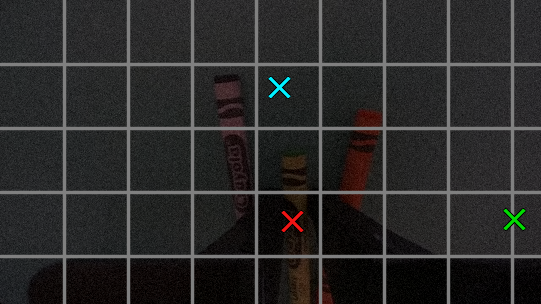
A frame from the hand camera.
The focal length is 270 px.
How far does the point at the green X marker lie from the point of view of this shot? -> That's 11.1cm.
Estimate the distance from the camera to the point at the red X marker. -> Depth: 10.0cm.
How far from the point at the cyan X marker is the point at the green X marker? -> About 11.1cm apart.
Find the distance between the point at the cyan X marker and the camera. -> Close to 8.8cm.
